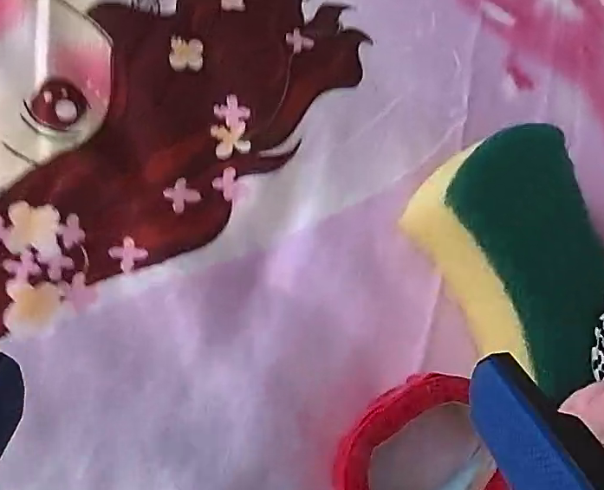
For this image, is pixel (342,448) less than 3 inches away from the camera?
No
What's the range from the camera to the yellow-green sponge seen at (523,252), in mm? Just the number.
159
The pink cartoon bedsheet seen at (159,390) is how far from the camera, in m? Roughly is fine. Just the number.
0.14
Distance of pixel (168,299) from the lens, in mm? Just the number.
148
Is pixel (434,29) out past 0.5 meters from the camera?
No
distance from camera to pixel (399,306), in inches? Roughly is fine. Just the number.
7
